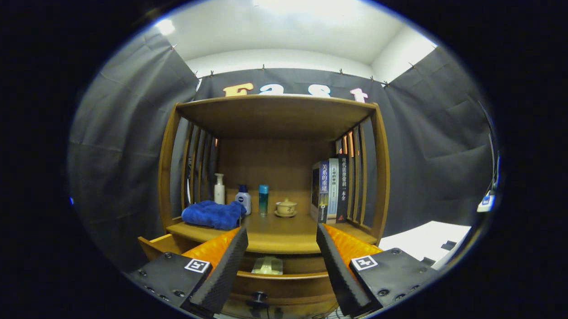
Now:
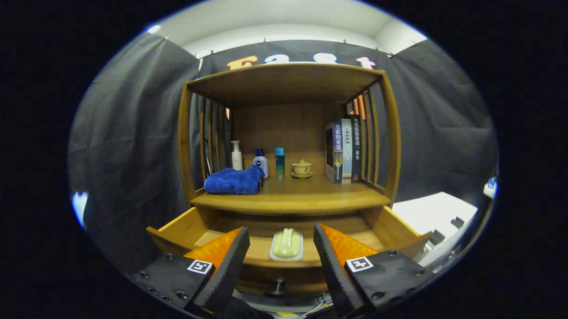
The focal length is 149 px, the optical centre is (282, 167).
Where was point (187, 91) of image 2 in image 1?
[176, 115]
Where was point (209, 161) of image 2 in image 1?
[190, 191]
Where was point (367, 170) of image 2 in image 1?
[354, 209]
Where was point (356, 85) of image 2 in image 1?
[347, 121]
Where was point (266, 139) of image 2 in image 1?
[251, 175]
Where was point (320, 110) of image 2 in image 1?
[308, 147]
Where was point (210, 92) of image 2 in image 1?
[199, 118]
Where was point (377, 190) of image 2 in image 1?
[363, 230]
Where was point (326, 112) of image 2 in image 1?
[315, 150]
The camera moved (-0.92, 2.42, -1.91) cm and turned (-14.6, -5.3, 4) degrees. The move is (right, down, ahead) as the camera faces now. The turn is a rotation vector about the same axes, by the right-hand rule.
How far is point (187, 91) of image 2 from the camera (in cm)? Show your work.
In image 1: (176, 115)
Lens distortion: too large to triangulate
Depth: about 33.1 cm
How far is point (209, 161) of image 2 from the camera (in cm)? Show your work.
In image 1: (190, 191)
Lens distortion: too large to triangulate
Depth: about 50.8 cm
